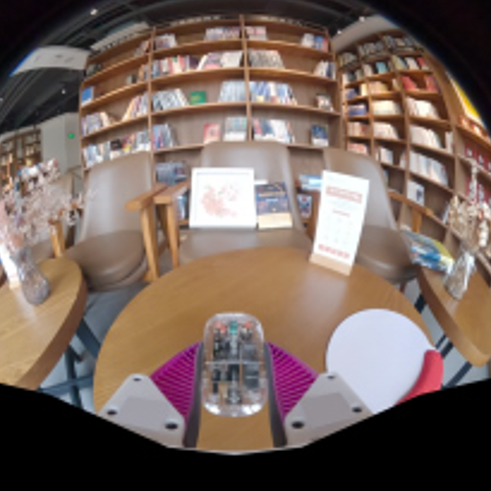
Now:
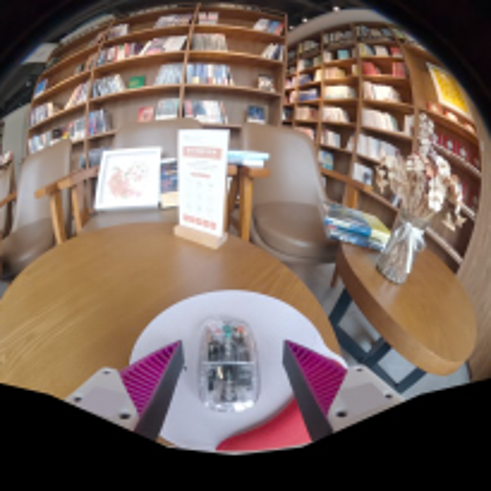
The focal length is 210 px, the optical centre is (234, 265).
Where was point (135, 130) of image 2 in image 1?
[223, 150]
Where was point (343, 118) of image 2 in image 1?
[393, 135]
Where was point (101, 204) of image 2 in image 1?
[196, 222]
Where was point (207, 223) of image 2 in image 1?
[341, 253]
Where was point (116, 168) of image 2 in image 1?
[208, 187]
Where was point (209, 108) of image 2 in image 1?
[276, 128]
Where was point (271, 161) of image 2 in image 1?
hidden
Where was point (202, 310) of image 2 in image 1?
[361, 324]
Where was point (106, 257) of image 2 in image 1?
[257, 280]
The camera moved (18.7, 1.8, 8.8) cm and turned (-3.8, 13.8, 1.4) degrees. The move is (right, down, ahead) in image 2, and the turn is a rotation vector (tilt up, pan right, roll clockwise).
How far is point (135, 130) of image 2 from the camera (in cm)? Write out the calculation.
In image 1: (223, 150)
Lens distortion: too large to triangulate
Depth by eye ≈ 78.4 cm
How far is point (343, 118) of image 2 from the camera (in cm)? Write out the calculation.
In image 1: (393, 135)
Lens distortion: too large to triangulate
Depth by eye ≈ 189.8 cm
